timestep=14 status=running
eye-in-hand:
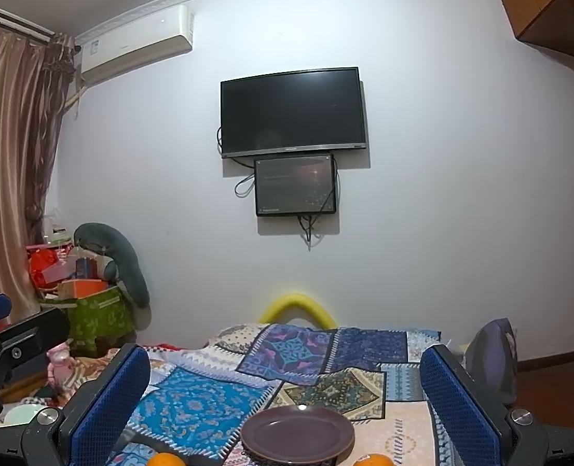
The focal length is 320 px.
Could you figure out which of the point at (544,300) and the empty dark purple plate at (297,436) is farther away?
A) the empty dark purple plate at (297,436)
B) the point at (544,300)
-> B)
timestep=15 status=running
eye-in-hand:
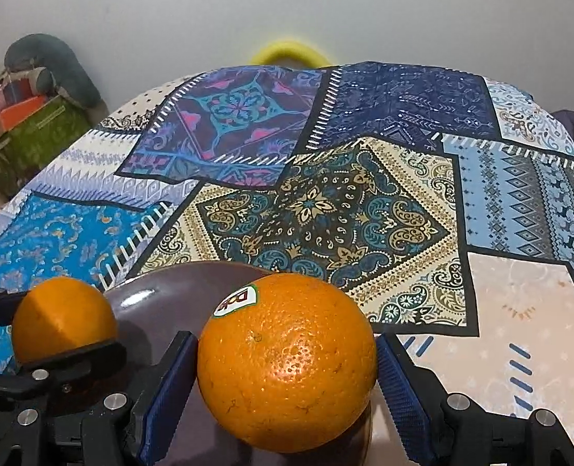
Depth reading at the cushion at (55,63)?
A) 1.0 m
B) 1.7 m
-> A)
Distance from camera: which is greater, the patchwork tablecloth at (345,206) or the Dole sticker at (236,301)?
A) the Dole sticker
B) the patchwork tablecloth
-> B)
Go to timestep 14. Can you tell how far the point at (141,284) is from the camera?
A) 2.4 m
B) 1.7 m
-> B)
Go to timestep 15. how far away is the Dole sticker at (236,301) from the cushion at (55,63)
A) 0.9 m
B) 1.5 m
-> B)
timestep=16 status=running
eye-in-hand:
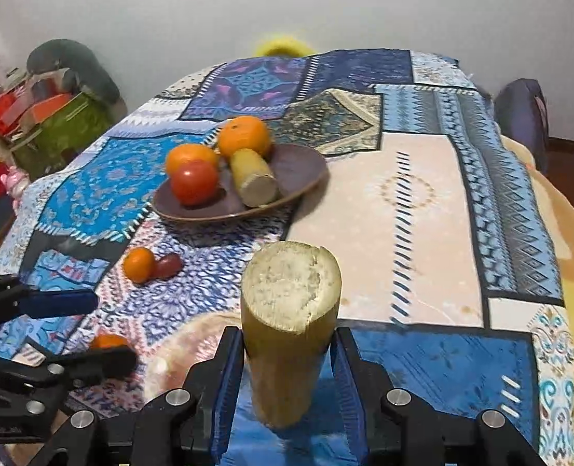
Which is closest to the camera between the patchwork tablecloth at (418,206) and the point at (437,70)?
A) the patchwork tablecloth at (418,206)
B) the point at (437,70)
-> A)
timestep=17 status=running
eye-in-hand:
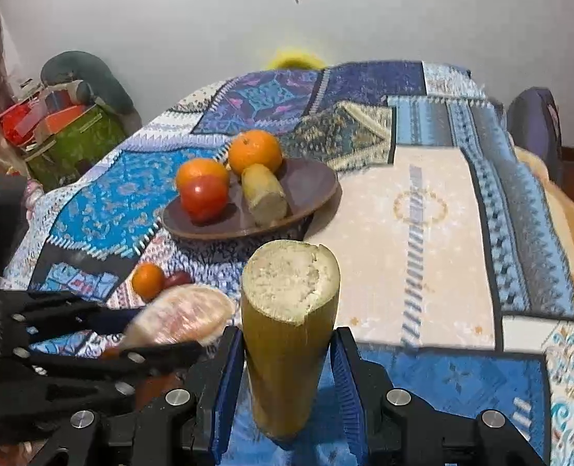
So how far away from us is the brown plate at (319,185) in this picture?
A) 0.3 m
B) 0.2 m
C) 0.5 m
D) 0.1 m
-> A)
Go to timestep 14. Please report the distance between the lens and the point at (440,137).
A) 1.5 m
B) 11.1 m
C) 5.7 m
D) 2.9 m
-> A)
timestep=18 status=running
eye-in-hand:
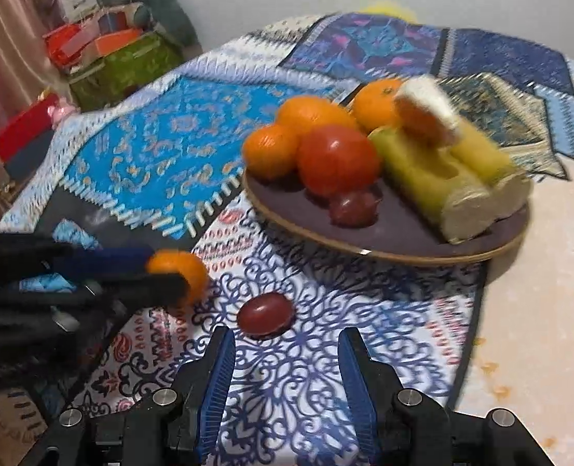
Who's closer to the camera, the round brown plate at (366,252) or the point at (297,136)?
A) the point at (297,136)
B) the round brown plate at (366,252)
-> B)
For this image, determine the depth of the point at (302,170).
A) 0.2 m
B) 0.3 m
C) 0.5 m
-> A)
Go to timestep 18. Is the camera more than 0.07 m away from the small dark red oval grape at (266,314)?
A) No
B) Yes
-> B)
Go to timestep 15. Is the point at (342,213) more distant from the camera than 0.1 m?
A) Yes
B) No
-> A)
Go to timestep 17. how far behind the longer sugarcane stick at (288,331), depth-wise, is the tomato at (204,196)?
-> 0.2 m
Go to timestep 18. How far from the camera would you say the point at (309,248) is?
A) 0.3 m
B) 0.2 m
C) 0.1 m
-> B)
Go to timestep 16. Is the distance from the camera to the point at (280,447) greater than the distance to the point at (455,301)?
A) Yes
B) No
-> B)
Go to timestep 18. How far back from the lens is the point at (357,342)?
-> 0.1 m
